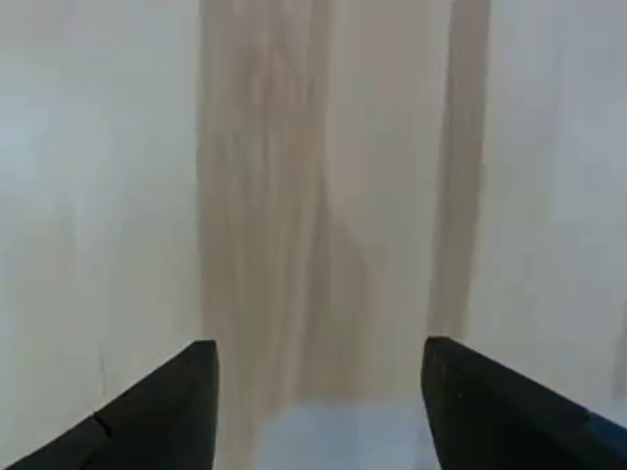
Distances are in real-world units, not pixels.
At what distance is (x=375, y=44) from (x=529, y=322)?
12.7 cm

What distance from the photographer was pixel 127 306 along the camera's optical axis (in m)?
0.222

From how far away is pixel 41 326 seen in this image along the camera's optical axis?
0.714 feet

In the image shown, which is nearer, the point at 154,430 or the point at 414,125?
the point at 154,430

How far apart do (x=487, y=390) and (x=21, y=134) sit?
19.0cm

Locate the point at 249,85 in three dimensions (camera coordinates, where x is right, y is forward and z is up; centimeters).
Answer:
(-2.4, 22.0, 5.5)

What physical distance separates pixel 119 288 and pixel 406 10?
0.491 feet

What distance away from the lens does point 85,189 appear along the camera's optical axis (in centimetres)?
21.5

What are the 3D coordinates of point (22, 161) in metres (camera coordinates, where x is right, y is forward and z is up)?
(-0.107, 0.210, 0.027)

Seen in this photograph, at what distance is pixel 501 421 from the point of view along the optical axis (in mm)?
78

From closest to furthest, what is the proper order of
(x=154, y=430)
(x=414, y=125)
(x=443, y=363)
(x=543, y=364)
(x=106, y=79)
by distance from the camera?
(x=154, y=430) → (x=443, y=363) → (x=106, y=79) → (x=414, y=125) → (x=543, y=364)

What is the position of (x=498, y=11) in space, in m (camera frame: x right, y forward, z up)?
(0.069, 0.232, 0.083)

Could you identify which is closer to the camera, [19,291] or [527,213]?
[19,291]

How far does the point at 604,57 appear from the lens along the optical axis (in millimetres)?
241

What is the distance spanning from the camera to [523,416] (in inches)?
2.95

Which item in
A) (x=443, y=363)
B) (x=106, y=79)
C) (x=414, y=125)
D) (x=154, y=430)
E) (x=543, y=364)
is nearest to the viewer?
(x=154, y=430)

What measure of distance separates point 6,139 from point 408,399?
0.186 metres

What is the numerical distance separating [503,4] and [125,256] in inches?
6.75

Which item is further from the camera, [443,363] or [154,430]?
[443,363]

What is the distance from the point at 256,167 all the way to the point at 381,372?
96mm

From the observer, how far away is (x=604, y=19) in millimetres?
239

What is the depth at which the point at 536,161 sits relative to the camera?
0.242m

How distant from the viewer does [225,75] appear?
0.218 metres
